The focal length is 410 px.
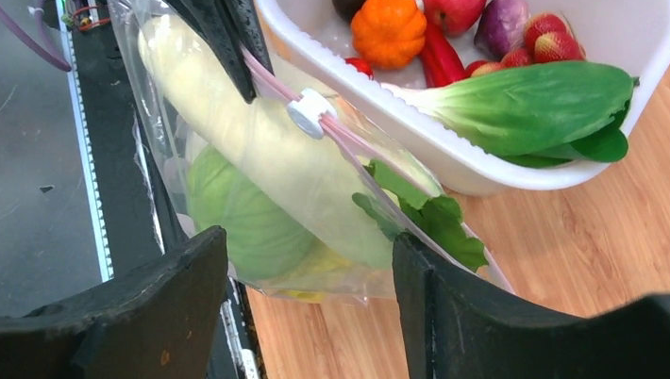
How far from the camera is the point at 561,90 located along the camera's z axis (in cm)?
31.2

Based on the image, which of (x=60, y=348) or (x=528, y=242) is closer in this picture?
(x=60, y=348)

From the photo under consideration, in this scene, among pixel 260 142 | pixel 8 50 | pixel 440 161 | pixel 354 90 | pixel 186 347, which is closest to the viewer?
pixel 186 347

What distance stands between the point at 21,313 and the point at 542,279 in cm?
53.8

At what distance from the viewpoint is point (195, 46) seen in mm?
173

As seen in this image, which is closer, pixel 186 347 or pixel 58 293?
pixel 186 347

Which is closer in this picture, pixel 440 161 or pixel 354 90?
pixel 354 90

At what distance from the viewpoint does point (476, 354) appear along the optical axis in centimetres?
6.6

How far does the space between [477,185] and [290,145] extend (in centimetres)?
26.9

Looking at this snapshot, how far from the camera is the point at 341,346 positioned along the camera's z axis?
1.333ft

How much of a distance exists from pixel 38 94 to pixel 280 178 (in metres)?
0.44

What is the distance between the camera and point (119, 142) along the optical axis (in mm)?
445

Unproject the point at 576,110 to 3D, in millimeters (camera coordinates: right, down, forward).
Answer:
(175, -57, 297)

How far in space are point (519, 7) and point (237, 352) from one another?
0.47m

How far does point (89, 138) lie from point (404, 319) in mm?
447

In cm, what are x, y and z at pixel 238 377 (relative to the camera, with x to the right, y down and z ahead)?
(-9.6, 18.5, 39.5)

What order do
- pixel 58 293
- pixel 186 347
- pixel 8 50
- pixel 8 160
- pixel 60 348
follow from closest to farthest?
pixel 60 348, pixel 186 347, pixel 58 293, pixel 8 160, pixel 8 50

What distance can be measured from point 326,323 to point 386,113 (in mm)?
223

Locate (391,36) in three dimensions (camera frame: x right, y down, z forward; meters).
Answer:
(0.059, -0.162, 0.428)

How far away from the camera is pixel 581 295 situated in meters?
0.43

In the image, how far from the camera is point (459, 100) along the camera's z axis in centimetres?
36.4

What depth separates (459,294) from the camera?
0.278 feet

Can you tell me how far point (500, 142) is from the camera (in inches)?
13.22
